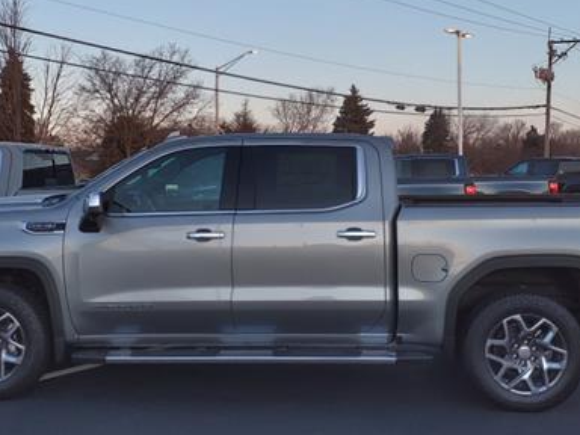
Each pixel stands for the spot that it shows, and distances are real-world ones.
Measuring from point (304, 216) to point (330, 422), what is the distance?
1371 millimetres

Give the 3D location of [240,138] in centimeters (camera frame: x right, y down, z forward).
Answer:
(-36, -58, 607)

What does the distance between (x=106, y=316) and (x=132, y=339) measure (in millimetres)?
240

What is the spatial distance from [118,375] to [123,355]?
1.12 m

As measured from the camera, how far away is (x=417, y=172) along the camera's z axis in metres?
18.7

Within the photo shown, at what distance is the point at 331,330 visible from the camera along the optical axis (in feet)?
18.8

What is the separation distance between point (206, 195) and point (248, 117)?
60368 millimetres

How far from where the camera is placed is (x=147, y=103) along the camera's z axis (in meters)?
51.4

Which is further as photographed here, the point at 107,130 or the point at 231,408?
the point at 107,130

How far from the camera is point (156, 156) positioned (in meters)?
5.92

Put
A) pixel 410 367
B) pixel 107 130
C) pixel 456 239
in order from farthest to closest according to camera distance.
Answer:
pixel 107 130
pixel 410 367
pixel 456 239

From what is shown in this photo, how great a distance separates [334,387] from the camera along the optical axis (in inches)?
253

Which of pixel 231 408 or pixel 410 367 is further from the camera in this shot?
pixel 410 367

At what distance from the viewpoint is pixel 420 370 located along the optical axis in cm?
698

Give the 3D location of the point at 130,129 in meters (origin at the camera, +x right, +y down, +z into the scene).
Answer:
(-9.74, -5.40, 50.35)

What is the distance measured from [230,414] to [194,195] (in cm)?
152

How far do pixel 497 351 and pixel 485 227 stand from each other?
0.87 meters

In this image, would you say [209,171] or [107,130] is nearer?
[209,171]

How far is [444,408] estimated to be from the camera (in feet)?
19.2

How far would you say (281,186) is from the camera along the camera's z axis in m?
5.87

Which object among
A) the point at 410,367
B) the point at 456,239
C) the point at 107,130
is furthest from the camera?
the point at 107,130

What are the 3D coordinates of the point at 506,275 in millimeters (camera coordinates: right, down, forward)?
(1515, 404, 5834)

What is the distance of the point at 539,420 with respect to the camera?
557 centimetres
